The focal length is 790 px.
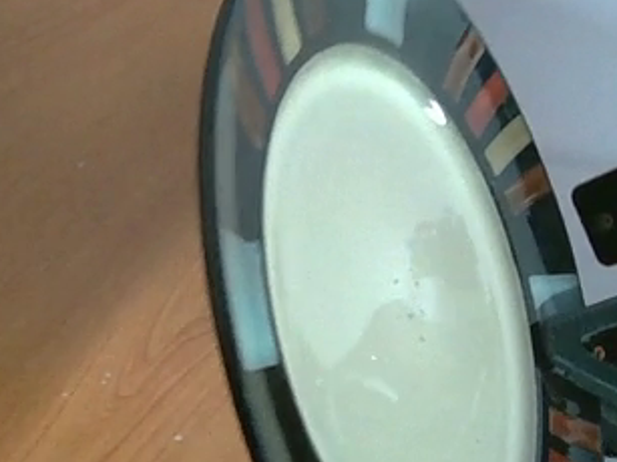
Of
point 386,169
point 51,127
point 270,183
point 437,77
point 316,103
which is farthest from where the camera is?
point 51,127

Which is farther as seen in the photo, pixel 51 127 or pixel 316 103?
pixel 51 127

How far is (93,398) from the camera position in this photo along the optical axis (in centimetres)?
32.9

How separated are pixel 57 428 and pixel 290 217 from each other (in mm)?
175

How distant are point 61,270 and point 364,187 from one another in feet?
0.557

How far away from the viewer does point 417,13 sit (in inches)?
10.39

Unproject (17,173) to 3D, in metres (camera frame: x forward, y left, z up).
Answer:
(0.337, 0.128, 0.025)

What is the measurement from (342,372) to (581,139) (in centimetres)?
46.4

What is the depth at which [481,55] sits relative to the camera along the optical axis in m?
0.295

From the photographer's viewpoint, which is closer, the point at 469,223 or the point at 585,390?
the point at 469,223

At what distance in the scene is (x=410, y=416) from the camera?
0.719ft

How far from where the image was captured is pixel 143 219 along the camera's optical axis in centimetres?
39.2

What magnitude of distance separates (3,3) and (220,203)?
0.275 meters

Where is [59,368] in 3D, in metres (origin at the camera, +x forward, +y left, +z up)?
(0.320, 0.105, -0.058)

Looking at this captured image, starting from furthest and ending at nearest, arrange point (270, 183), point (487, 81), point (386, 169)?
point (487, 81) → point (386, 169) → point (270, 183)

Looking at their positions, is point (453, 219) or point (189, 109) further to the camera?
point (189, 109)

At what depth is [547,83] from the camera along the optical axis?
0.593 m

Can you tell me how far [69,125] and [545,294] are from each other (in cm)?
22.7

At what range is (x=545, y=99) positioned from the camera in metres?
0.599

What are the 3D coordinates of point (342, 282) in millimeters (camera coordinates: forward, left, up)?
(207, -9, -14)

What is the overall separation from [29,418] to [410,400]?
0.162 metres

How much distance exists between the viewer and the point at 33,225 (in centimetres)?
33.4

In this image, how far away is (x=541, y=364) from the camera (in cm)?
29.2
